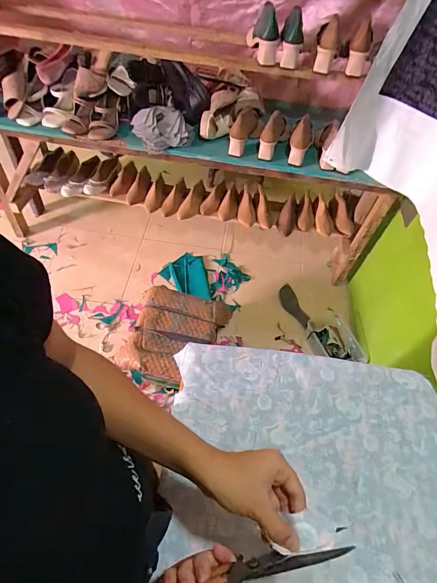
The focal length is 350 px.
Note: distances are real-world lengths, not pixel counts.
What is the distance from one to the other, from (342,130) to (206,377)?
91.9 centimetres

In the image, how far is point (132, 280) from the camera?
1653 mm

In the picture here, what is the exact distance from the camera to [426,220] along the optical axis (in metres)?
1.123

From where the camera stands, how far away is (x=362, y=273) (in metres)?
1.511

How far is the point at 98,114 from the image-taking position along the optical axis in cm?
121.0

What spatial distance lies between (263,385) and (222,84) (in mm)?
1074

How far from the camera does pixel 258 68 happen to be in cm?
108.4

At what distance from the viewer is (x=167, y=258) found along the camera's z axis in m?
1.791

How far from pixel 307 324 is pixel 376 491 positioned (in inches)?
37.32

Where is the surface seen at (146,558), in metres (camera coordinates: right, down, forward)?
(-0.076, 0.281, 0.368)

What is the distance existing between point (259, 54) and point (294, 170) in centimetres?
37.9

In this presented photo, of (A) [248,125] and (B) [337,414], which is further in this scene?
(A) [248,125]

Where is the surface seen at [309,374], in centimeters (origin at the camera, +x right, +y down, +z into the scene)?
(16.9, 15.4, 64.9)

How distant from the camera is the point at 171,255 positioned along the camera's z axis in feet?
5.946

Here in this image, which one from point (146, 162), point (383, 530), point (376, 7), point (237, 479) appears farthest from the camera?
point (146, 162)

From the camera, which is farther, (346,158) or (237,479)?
(346,158)

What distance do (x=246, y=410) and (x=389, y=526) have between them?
0.268 meters

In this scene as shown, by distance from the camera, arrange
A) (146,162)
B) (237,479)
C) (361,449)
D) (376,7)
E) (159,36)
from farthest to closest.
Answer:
1. (146,162)
2. (159,36)
3. (376,7)
4. (361,449)
5. (237,479)

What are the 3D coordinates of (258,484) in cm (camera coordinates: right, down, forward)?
(3.9, 18.9, 34.3)

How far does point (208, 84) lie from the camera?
1.238 m

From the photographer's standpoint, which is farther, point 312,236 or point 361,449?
point 312,236

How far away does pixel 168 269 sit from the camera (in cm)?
168.1

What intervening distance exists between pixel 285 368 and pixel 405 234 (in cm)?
91.1
